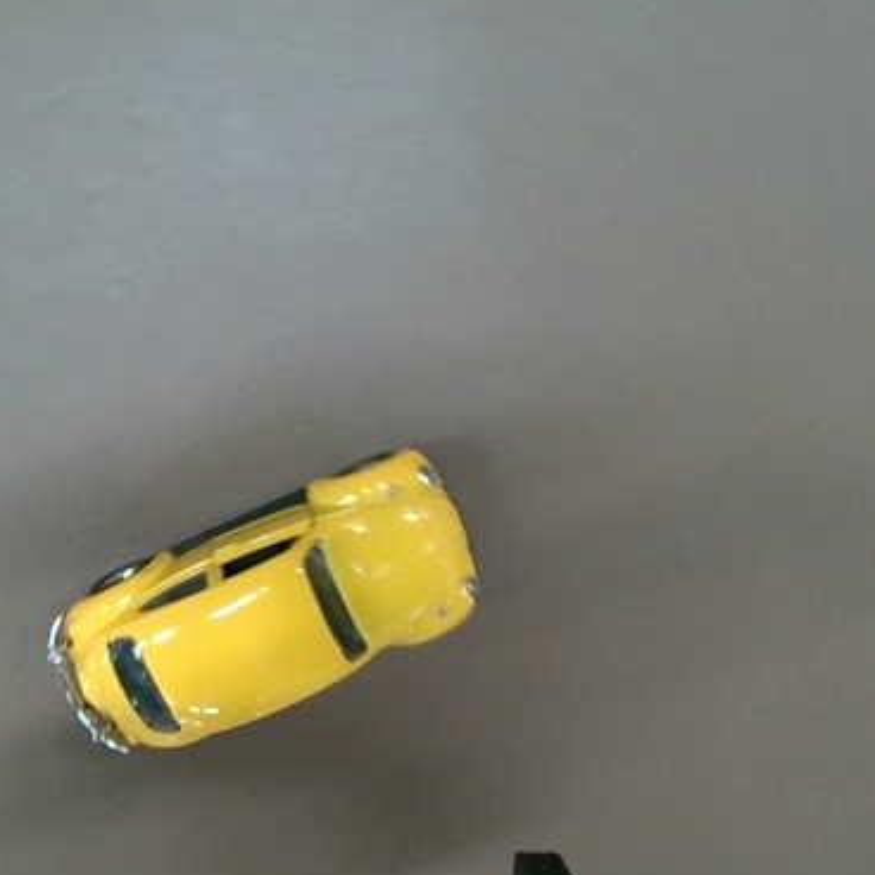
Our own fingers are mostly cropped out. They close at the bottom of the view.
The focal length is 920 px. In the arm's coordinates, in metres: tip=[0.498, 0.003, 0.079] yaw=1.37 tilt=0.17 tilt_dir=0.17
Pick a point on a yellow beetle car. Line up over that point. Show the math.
Yellow beetle car: at (217, 631)
Where the gripper would land: (244, 727)
Error right in the picture ≈ -0.006 m
Error up in the picture ≈ 0.024 m
Picture right, in the arm's axes = (cos(yaw), sin(yaw)) = (cos(1.37), sin(1.37)) = (0.199, 0.980)
Picture up, in the arm's axes = (-sin(yaw), cos(yaw)) = (-0.980, 0.199)
Move = error right × picture right + error up × picture up = -0.006 × (0.199, 0.980) + 0.024 × (-0.980, 0.199) = (-0.025, -0.001) m
Target = tip + move = (0.498, 0.003) + (-0.025, -0.001) = (0.473, 0.002) m
Length of the move = √((-0.025)² + (-0.001)²) = 0.025 m
Already lined up (within 0.02 m)? 0.025 ≥ 0.02, so no
